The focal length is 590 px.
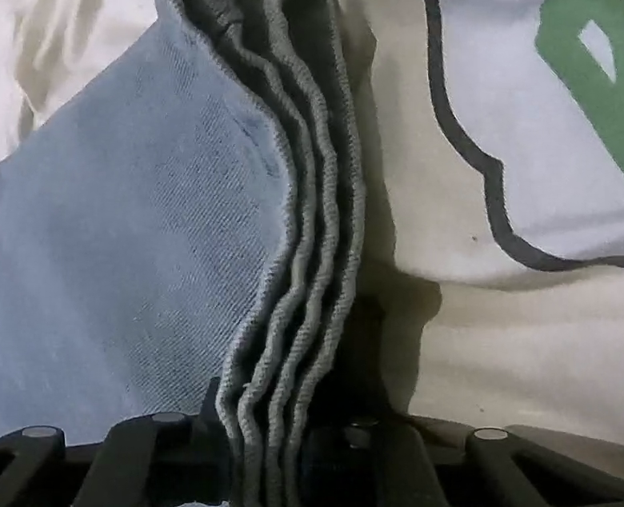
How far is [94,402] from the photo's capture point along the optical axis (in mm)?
209

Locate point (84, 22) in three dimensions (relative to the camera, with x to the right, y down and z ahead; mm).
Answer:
(-102, -105, 241)

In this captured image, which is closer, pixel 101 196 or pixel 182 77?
pixel 182 77

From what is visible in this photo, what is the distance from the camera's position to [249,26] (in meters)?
0.126

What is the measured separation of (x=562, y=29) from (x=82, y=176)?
0.544ft

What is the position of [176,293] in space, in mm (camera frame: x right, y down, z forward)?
(-40, 12, 171)

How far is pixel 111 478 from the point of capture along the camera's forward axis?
7.3 cm

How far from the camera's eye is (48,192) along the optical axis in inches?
8.84

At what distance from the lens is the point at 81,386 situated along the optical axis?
21.5cm

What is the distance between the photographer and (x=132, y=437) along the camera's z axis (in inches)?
3.41

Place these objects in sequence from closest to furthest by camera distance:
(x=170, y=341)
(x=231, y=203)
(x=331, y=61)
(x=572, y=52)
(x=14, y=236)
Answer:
(x=572, y=52)
(x=331, y=61)
(x=231, y=203)
(x=170, y=341)
(x=14, y=236)

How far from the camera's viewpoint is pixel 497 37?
0.116m

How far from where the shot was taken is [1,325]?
0.270m

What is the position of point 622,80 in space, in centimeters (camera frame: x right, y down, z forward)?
(6.1, -3.3, 10.1)

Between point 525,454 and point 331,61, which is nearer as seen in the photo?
point 525,454

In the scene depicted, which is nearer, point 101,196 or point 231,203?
point 231,203

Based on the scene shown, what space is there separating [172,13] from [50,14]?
0.619 feet

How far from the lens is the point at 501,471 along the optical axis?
3.02 inches

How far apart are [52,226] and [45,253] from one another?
0.014 m

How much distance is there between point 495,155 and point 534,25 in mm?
29

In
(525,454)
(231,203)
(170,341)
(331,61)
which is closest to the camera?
(525,454)
